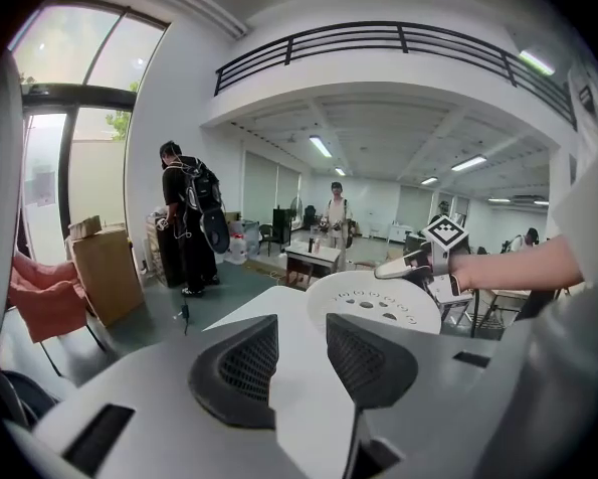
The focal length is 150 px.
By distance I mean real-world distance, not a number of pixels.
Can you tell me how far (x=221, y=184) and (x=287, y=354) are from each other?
333.8cm

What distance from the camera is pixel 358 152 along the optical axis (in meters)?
3.638

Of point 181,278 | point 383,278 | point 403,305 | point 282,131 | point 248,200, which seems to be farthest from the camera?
point 248,200

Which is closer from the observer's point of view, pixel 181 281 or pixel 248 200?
pixel 181 281

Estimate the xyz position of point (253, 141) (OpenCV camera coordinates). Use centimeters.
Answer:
(-113.4, -245.6, 334.5)

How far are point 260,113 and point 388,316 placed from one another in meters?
3.221

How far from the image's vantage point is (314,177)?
558.1cm

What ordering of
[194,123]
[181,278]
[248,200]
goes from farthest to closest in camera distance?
1. [248,200]
2. [194,123]
3. [181,278]

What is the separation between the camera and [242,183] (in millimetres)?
3373

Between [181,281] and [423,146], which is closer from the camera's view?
[181,281]

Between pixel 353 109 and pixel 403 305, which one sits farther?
pixel 353 109

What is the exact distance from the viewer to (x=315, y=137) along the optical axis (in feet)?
8.212

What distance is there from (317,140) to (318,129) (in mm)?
423

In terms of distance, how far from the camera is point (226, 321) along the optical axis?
35.9 centimetres

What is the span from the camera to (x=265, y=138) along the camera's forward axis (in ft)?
11.266

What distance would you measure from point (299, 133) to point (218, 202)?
9.027 feet

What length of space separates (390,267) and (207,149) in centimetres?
331.9

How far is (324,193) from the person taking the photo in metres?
5.595

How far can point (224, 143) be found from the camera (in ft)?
8.717

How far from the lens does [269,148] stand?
3.914 meters

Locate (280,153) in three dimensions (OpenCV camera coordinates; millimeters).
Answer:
(-571, -2697, 4378)

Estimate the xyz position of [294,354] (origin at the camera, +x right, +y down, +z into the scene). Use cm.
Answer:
(-1.0, 25.7, 29.1)

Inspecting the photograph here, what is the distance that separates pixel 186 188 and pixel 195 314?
1.164 meters
